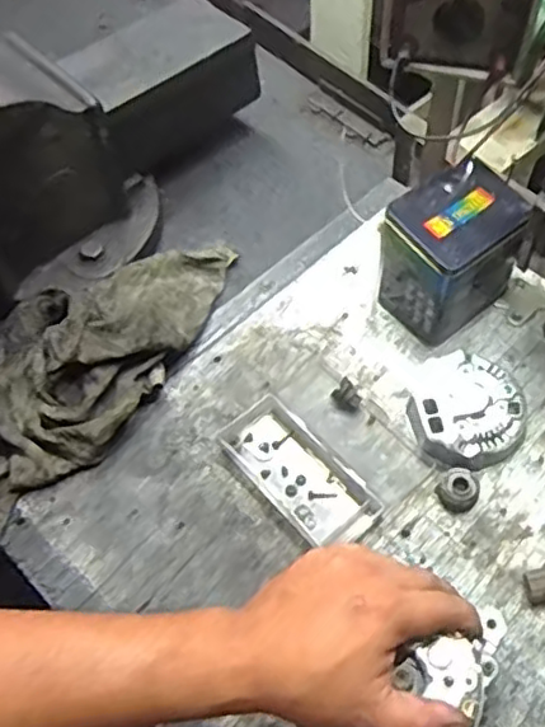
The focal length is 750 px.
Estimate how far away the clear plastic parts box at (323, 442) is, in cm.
70.4
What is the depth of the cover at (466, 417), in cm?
72.6
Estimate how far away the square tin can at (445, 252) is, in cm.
76.0
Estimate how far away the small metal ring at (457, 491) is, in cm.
69.3
